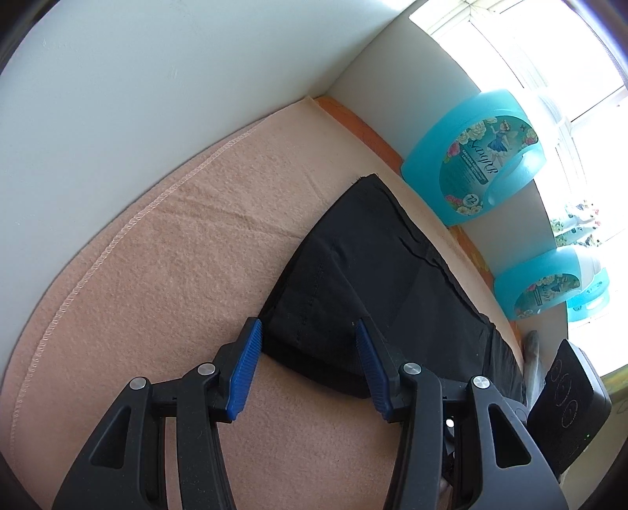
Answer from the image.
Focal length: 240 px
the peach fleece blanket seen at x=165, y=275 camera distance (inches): 4
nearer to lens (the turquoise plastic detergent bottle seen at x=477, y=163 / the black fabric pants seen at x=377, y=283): black fabric pants
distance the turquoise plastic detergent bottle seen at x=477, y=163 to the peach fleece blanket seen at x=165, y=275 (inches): 14
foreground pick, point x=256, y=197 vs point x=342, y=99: point x=256, y=197
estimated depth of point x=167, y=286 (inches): 4
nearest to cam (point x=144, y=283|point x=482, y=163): point x=144, y=283
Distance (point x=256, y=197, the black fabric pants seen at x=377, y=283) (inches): 5
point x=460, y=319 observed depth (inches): 10
